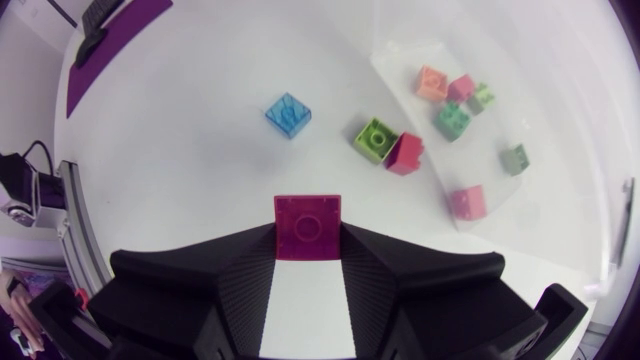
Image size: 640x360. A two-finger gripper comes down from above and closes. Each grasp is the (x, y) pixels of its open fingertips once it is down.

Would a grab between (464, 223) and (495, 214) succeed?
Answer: No

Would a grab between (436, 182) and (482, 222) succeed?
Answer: Yes

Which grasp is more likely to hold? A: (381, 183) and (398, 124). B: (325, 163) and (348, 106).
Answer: A

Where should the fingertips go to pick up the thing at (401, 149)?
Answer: [[373, 175], [396, 128]]

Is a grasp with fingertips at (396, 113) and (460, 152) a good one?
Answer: No

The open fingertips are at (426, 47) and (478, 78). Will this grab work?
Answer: No

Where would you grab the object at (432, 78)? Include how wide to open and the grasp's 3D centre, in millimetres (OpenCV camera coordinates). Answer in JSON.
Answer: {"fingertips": [[409, 69], [469, 112]], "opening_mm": 90, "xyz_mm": [153, -92, 225]}

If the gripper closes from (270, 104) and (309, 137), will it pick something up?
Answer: Yes

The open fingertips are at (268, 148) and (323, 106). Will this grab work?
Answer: Yes

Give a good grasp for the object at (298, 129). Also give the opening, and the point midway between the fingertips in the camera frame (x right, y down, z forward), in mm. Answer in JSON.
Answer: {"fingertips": [[261, 144], [301, 88]], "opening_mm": 73, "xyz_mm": [-29, -54, 226]}

